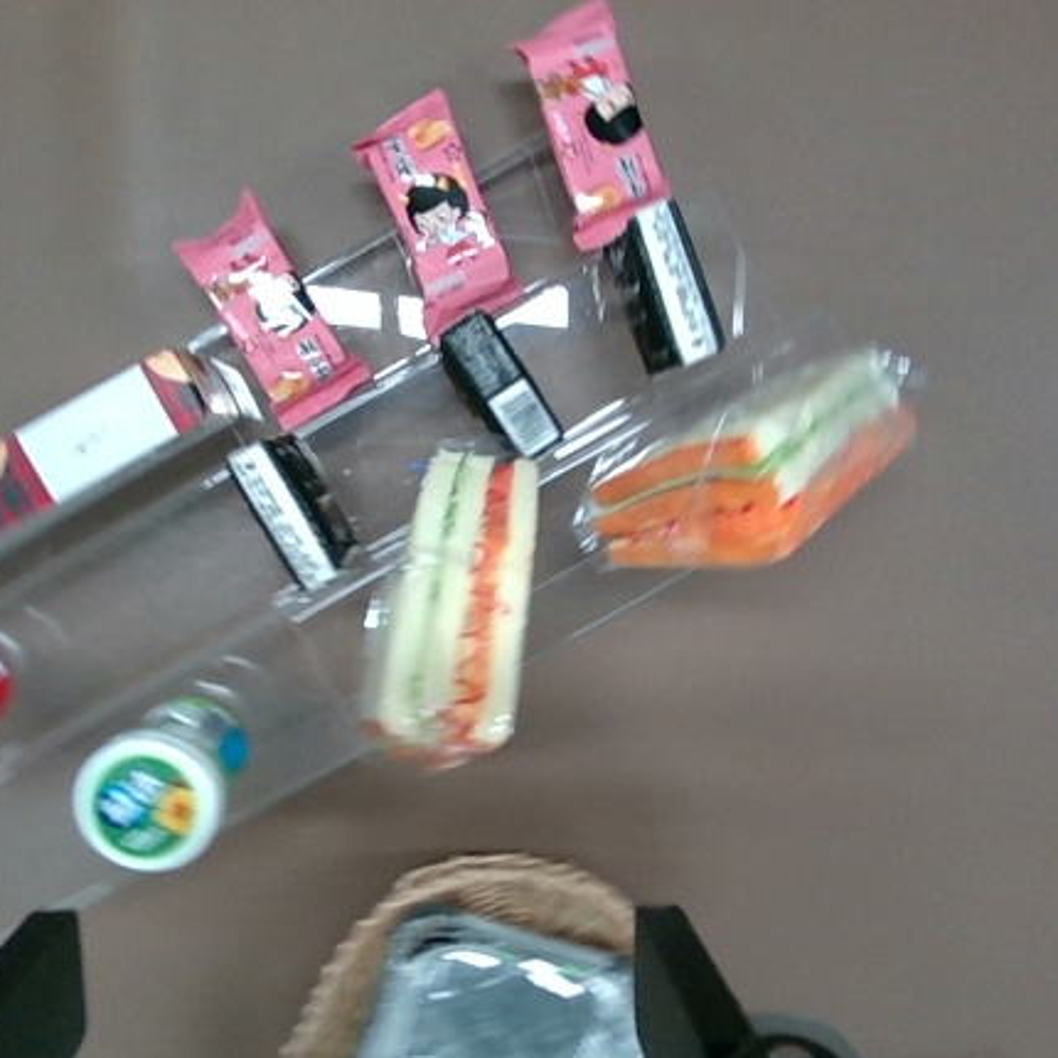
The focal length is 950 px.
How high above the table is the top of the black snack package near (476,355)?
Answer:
5.7 inches
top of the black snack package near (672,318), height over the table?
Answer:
5.7 inches
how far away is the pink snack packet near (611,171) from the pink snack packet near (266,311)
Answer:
7.9 inches
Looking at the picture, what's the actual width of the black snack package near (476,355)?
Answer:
1.2 inches
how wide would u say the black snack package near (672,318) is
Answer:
1.5 inches
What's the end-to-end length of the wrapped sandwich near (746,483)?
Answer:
5.8 inches
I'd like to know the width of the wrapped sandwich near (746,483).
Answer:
2.3 inches
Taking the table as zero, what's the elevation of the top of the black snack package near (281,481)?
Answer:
5.7 inches
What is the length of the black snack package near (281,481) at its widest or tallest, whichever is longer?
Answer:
2.9 inches
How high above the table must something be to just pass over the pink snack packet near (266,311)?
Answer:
2.7 inches
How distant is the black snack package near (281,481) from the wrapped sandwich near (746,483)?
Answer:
8.4 inches
